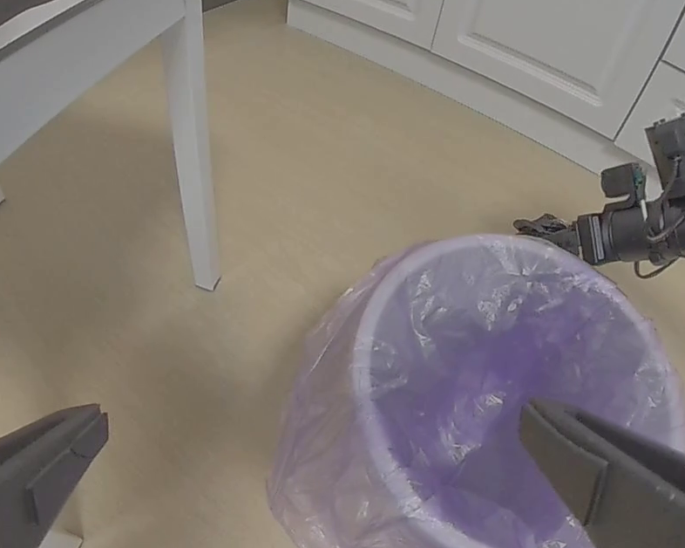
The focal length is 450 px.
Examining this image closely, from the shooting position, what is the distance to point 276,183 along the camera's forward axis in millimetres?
672

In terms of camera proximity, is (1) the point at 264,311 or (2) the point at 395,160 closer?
(1) the point at 264,311

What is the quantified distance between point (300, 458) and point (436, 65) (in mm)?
839

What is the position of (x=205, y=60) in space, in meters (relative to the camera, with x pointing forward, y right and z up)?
(0.860, -0.290, 0.447)

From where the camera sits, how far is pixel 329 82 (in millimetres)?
873

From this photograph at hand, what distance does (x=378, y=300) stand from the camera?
0.946 ft

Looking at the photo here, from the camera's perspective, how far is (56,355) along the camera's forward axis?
457 mm

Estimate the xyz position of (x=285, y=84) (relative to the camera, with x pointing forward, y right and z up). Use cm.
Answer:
(84.6, -11.2, 37.6)

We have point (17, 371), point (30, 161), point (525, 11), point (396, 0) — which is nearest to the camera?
point (17, 371)

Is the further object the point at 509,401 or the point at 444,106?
the point at 444,106

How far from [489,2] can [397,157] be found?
33.6cm

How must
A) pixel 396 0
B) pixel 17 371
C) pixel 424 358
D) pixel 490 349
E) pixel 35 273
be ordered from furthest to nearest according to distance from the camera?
pixel 396 0, pixel 35 273, pixel 17 371, pixel 490 349, pixel 424 358

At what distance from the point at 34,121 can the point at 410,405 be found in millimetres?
263

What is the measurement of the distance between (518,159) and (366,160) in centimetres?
30.3

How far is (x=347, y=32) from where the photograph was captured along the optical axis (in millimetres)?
933

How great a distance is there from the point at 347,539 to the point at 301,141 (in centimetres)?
63.1

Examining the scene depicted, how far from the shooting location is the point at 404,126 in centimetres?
81.3

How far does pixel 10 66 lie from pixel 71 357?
41.2 cm

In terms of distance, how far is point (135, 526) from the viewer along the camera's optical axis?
1.253ft

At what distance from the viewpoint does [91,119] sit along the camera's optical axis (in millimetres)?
696

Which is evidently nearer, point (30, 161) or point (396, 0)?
point (30, 161)

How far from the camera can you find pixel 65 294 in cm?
50.2

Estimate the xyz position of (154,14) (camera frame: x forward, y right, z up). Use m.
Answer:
(0.236, -0.116, 0.158)
